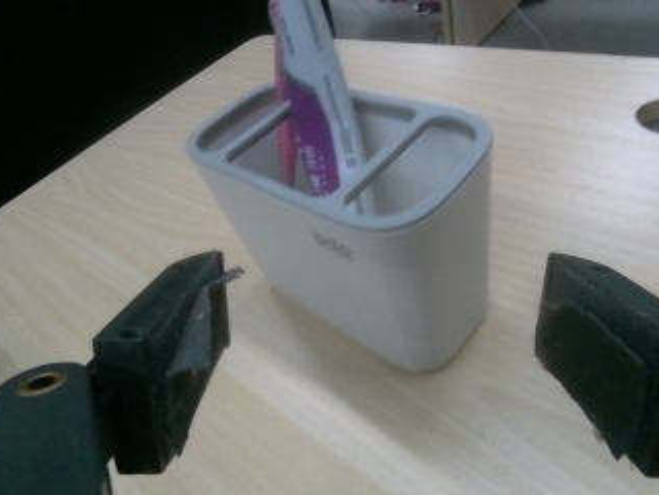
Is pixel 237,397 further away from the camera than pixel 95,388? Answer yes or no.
Yes
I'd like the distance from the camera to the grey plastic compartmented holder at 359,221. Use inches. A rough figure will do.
6
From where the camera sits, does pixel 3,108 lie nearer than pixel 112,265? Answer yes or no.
No
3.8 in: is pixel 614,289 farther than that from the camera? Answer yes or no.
No
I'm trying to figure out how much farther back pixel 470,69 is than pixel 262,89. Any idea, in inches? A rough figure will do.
7
